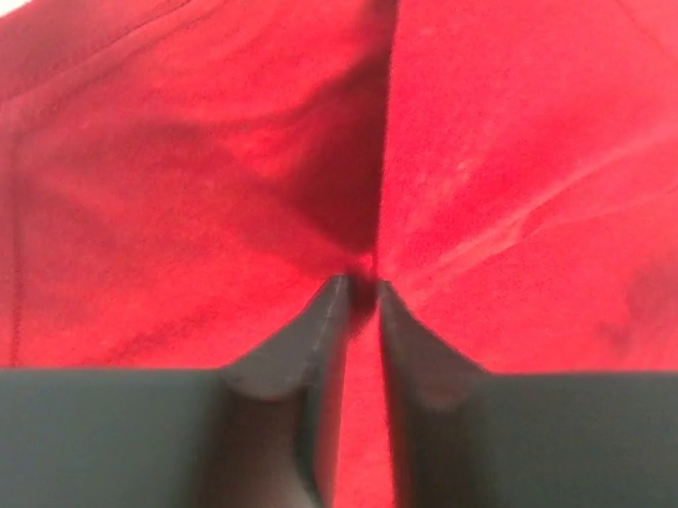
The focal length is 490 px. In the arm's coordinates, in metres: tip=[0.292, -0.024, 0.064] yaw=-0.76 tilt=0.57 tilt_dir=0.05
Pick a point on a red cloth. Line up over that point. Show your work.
Red cloth: pixel (181, 104)
Spot straight below the gripper: (312, 226)
Error right in the image: about -0.040 m
Error up in the image: about 0.051 m
Image right, in the arm's axes = (cos(yaw), sin(yaw)) = (cos(-0.76), sin(-0.76)) = (0.725, -0.689)
Image up, in the arm's axes = (-sin(yaw), cos(yaw)) = (0.689, 0.725)
Move = error right * image right + error up * image up = -0.040 * (0.725, -0.689) + 0.051 * (0.689, 0.725) = (0.006, 0.065) m
Target = tip + move = (0.292, -0.024) + (0.006, 0.065) = (0.298, 0.041) m
Length of the move = sqrt(0.006^2 + 0.065^2) = 0.065 m
Lined up to begin with (within 0.02 m)? 0.065 >= 0.02, so no
